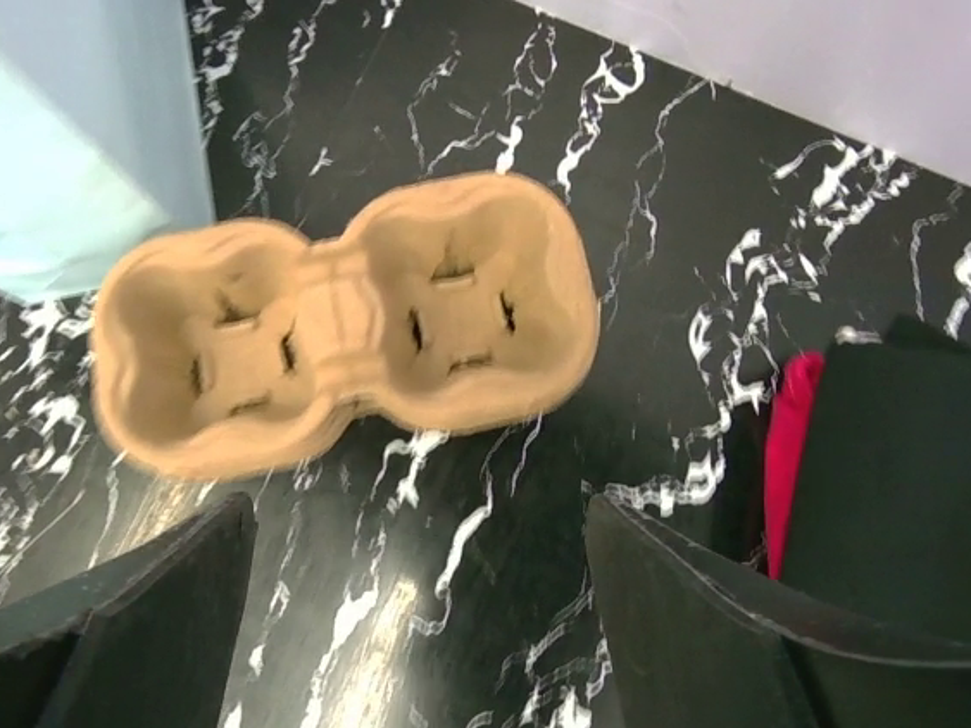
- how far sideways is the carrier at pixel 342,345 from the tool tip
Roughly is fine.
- left: 0.03 metres
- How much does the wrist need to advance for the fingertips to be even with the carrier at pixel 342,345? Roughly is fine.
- 0.12 metres
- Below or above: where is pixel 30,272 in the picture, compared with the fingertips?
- above
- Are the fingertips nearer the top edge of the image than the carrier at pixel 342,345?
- no
